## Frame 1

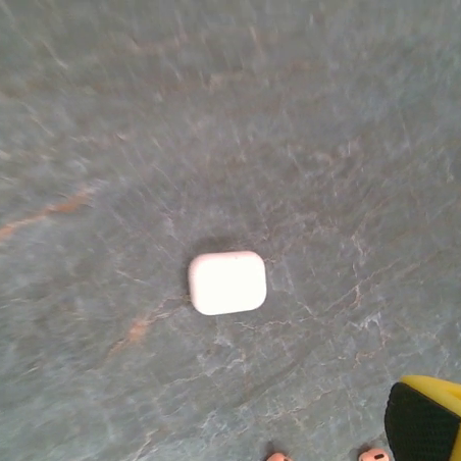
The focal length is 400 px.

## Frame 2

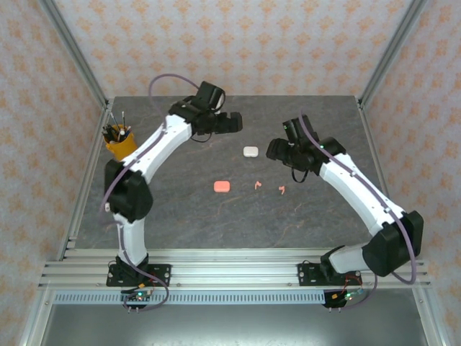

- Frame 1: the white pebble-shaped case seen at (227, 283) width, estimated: 5.9 cm
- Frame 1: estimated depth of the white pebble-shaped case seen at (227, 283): 28.7 cm
